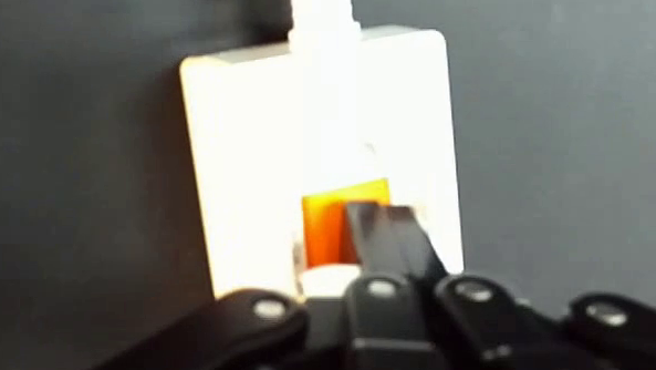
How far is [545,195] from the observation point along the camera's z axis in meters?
0.25

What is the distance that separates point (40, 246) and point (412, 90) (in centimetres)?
9.4

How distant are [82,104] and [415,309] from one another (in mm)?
96

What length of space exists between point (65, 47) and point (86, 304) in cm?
6.1

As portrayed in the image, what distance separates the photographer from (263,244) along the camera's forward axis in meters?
0.19

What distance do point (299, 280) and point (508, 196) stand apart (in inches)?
3.24

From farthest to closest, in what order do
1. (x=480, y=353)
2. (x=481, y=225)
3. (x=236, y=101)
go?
(x=481, y=225)
(x=236, y=101)
(x=480, y=353)

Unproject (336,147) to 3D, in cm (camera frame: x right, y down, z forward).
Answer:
(0.2, -0.8, 18.6)

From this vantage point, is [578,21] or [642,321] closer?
[642,321]

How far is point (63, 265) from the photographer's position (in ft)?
0.61

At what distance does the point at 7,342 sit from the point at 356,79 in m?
0.10

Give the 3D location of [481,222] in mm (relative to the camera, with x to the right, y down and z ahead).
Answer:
(43, 11, 239)

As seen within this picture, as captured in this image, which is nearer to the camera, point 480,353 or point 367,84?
point 480,353

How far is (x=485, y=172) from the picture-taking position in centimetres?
23.6

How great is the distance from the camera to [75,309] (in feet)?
0.62

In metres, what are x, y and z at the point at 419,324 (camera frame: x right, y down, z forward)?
(0.013, 0.020, 0.121)

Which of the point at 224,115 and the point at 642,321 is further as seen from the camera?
the point at 224,115

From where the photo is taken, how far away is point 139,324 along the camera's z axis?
0.20 meters

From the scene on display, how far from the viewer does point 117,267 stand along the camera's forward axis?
192 millimetres

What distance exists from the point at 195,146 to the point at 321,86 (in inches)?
1.34

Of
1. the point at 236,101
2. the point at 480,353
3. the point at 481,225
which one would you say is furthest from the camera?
the point at 481,225

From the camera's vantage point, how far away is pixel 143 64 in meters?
0.19

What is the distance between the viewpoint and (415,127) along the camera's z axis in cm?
19.6
